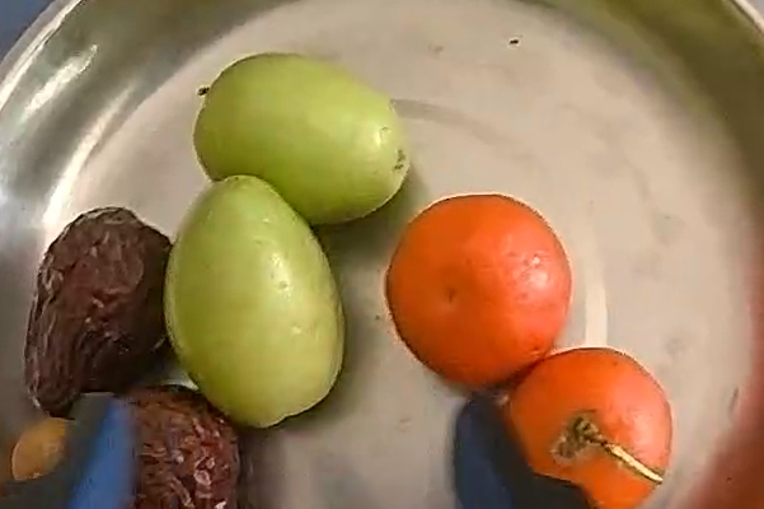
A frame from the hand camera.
> If you edit the photo so the orange at <476, 278> and the green mango-like fruit at <249, 294> trade places, would the green mango-like fruit at <249, 294> then be on the right or left of the orange at <476, 278>?
Right.
> To swap the places of the green mango-like fruit at <249, 294> and the orange at <476, 278>, which way in the image must the green mango-like fruit at <249, 294> move, left or right?
Right.
> Compared with the spot now at the image centre, does the metal bowl at <567, 59> slip out of the picture later or earlier when the camera turns left?
Earlier.
